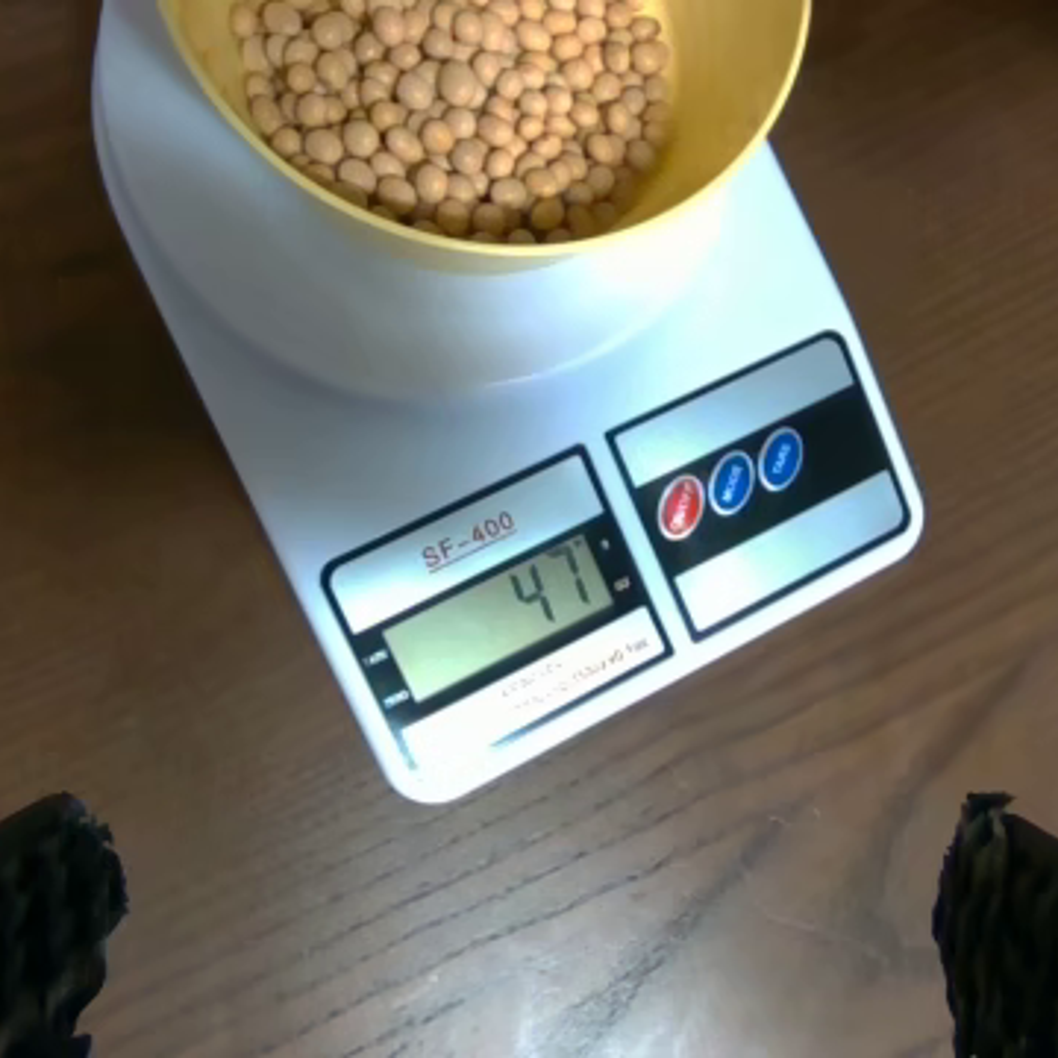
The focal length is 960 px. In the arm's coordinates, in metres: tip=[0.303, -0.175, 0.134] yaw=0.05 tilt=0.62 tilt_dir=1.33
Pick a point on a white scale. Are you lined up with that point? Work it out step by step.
White scale: at (568, 454)
Going straight down, the gripper lands at: (426, 746)
Offset right in the image ≈ 0.031 m
Offset up in the image ≈ 0.068 m
Image right, in the arm's axes = (cos(yaw), sin(yaw)) = (cos(0.05), sin(0.05)) = (0.999, 0.050)
Image up, in the arm's axes = (-sin(yaw), cos(yaw)) = (-0.050, 0.999)
Move = offset right × image right + offset up × image up = 0.031 × (0.999, 0.050) + 0.068 × (-0.050, 0.999) = (0.028, 0.069) m
Target = tip + move = (0.303, -0.175) + (0.028, 0.069) = (0.331, -0.106) m
Length of the move = √(0.028² + 0.069²) = 0.074 m
Lined up (within 0.02 m)? 0.074 ≥ 0.02, so no
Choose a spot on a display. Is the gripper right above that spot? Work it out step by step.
Display: at (548, 592)
Going straight down, the gripper lands at: (426, 746)
Offset right in the image ≈ 0.028 m
Offset up in the image ≈ 0.036 m
Image right, in the arm's axes = (cos(yaw), sin(yaw)) = (cos(0.05), sin(0.05)) = (0.999, 0.050)
Image up, in the arm's axes = (-sin(yaw), cos(yaw)) = (-0.050, 0.999)
Move = offset right × image right + offset up × image up = 0.028 × (0.999, 0.050) + 0.036 × (-0.050, 0.999) = (0.026, 0.037) m
Target = tip + move = (0.303, -0.175) + (0.026, 0.037) = (0.329, -0.138) m
Length of the move = √(0.026² + 0.037²) = 0.045 m
Lined up (within 0.02 m)? 0.045 ≥ 0.02, so no
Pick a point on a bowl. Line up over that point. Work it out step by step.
Bowl: at (730, 54)
Going straight down, the gripper lands at: (426, 746)
Offset right in the image ≈ 0.054 m
Offset up in the image ≈ 0.144 m
Image right, in the arm's axes = (cos(yaw), sin(yaw)) = (cos(0.05), sin(0.05)) = (0.999, 0.050)
Image up, in the arm's axes = (-sin(yaw), cos(yaw)) = (-0.050, 0.999)
Move = offset right × image right + offset up × image up = 0.054 × (0.999, 0.050) + 0.144 × (-0.050, 0.999) = (0.047, 0.147) m
Target = tip + move = (0.303, -0.175) + (0.047, 0.147) = (0.350, -0.028) m
Length of the move = √(0.047² + 0.147²) = 0.154 m
Lined up before the move (within 0.02 m)? 0.154 ≥ 0.02, so no
